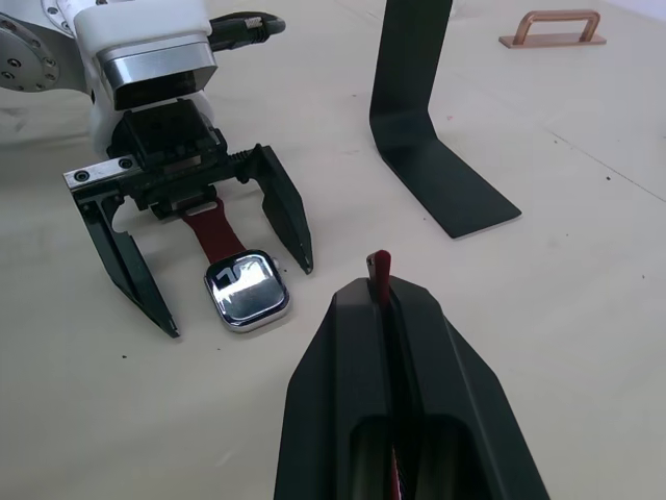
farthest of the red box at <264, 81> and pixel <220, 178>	not in the image
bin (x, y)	bin not found
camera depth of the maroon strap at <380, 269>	85mm
